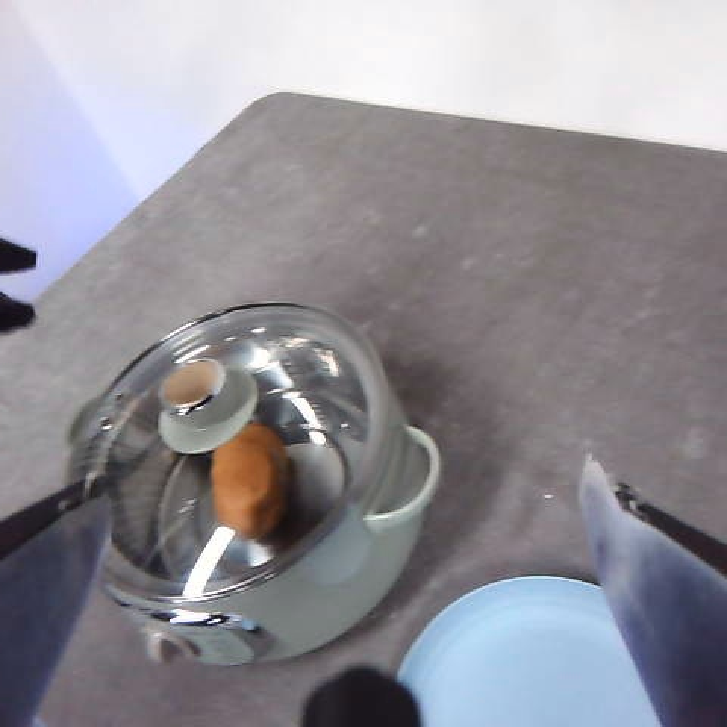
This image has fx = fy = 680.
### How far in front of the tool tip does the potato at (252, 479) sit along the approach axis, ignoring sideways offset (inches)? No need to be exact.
I'd say 12 inches.

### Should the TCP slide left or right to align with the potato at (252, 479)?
Left.

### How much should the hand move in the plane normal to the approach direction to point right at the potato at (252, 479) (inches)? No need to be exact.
The gripper should go 3 inches left and 7 inches down.

